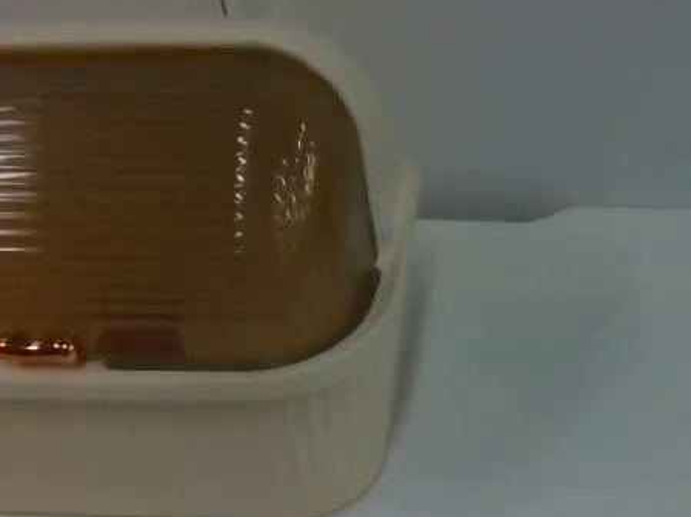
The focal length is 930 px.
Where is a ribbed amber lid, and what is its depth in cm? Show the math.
Location: (166, 206)
Edge pixels: (170, 48), (170, 368)
Span in pixels = 368 - 48 = 320 px
Physical span ≈ 16.3 cm
Depth = focal length · physical span / span in pixels = 930 · 16.3 / 320 = 47.4 cm
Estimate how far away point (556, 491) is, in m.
0.580
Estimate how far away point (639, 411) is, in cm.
63.3
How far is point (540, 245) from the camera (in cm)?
79.7
